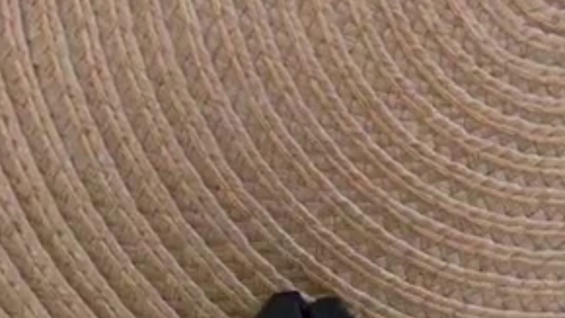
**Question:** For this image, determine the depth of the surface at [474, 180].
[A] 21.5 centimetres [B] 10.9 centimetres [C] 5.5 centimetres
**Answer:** B

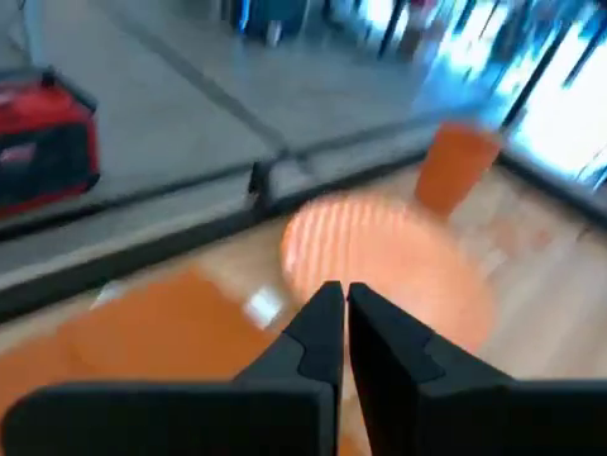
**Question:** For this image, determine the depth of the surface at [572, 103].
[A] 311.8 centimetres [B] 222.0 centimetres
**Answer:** A

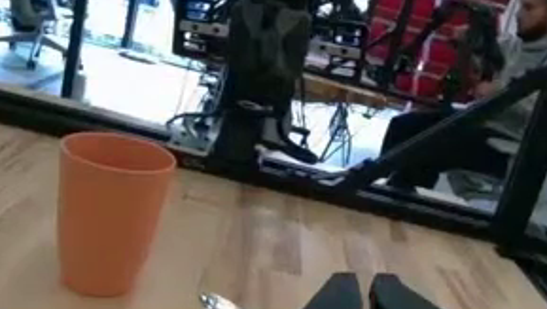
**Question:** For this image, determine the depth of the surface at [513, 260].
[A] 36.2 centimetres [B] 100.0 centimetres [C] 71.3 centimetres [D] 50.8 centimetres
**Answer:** C

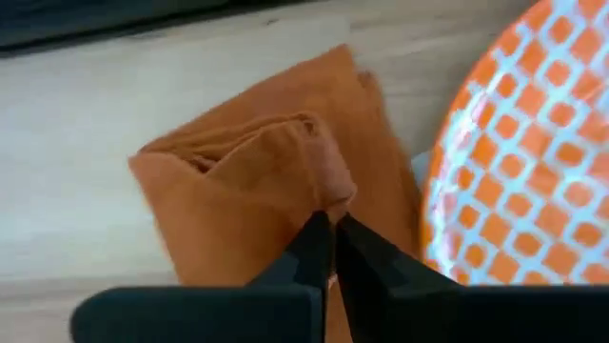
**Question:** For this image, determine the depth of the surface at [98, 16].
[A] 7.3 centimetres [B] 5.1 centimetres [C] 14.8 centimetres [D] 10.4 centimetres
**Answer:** C

